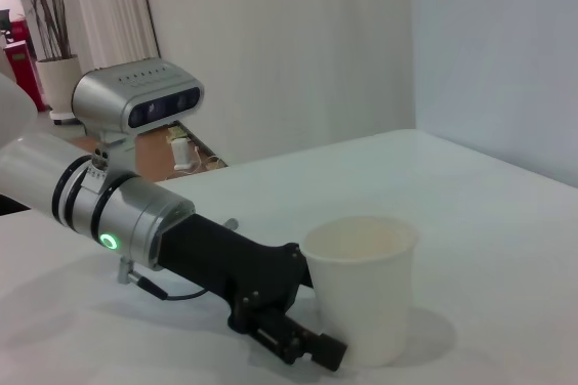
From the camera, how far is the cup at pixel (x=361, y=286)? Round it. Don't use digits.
thirty-six centimetres
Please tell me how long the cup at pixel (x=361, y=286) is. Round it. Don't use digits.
ten centimetres
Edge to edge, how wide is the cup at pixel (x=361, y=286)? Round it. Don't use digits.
six centimetres
